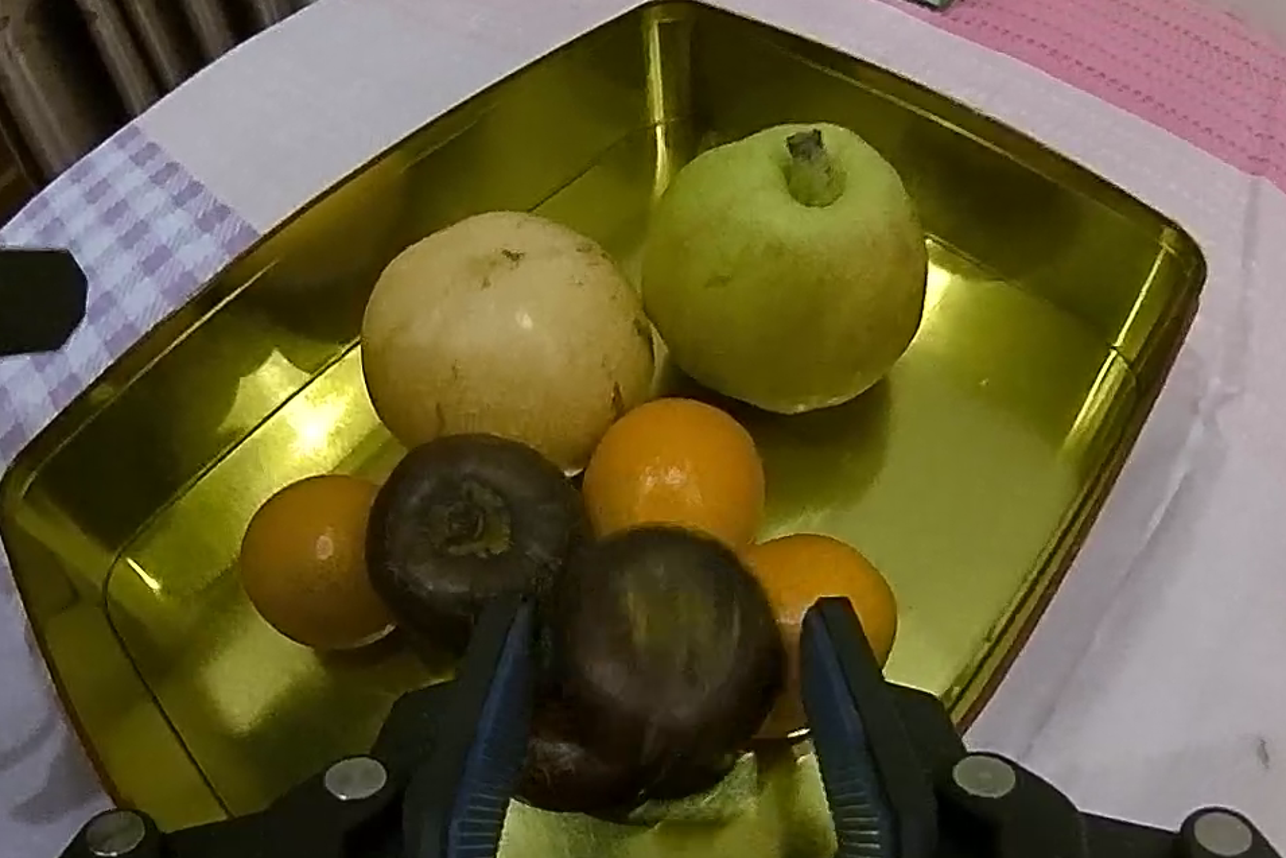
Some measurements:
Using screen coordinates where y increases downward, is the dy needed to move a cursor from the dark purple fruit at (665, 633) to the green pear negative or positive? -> Negative.
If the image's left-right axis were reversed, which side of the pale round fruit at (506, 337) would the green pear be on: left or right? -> Left.
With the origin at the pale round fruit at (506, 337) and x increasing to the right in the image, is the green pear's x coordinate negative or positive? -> Positive.
